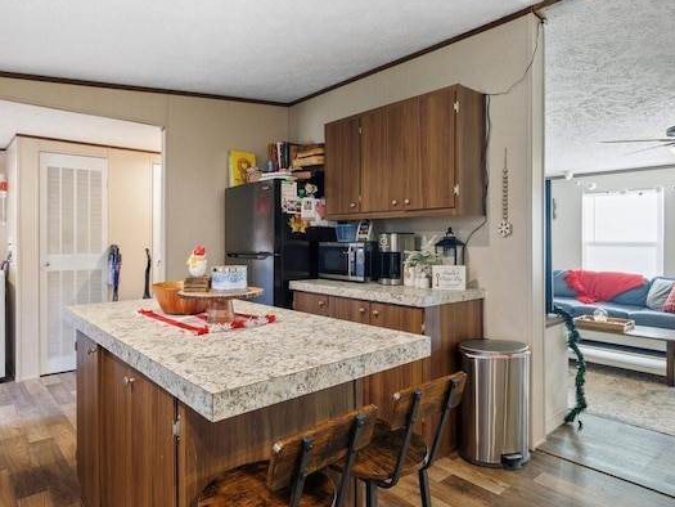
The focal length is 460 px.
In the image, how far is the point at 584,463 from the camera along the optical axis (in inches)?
102

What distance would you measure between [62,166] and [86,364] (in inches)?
126

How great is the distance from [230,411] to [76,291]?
4.23 m

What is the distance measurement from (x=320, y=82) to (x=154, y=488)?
3288 mm

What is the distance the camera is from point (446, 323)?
8.80 feet

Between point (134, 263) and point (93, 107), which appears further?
point (134, 263)

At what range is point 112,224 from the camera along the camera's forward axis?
15.7 feet

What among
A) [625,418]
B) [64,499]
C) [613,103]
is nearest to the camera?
[64,499]

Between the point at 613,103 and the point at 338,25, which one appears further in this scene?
the point at 613,103

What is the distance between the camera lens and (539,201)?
8.97 ft

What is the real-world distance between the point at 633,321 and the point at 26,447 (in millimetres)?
5617

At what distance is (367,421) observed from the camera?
1179 millimetres

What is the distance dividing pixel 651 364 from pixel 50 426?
4897mm

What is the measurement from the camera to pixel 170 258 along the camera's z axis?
3868mm

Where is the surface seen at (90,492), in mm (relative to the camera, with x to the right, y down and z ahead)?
(-1073, 1036, 1998)

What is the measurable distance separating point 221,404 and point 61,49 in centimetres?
294

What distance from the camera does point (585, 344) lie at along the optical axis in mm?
4861

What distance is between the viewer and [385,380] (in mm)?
2700

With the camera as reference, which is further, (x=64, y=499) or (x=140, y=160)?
(x=140, y=160)

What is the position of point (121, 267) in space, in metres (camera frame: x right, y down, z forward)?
(-2.28, 0.14, 4.82)

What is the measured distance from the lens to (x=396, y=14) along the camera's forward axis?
2.68 m

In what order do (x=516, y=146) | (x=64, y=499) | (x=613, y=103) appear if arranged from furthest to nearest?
(x=613, y=103)
(x=516, y=146)
(x=64, y=499)

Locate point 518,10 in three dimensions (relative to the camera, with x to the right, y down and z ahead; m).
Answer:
(1.04, -1.40, 2.66)
